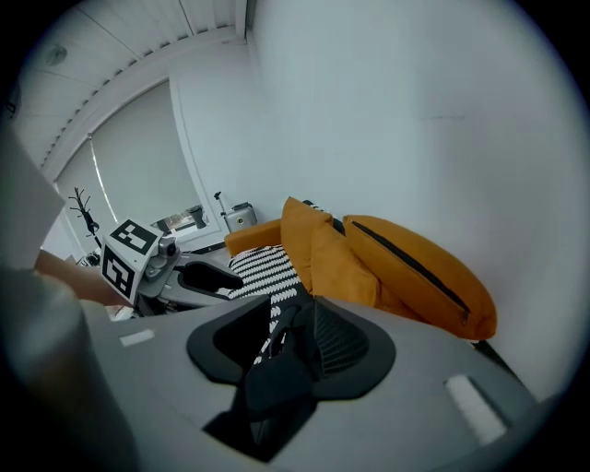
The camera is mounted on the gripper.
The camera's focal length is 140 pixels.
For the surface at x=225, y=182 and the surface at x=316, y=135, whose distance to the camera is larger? surface at x=225, y=182
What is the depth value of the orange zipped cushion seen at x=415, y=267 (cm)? 18.4
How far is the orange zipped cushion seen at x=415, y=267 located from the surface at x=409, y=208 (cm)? 17.8
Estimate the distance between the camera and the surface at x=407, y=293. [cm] 20.0
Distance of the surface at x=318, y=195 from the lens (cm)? 82.1
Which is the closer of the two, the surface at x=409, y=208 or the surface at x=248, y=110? surface at x=409, y=208
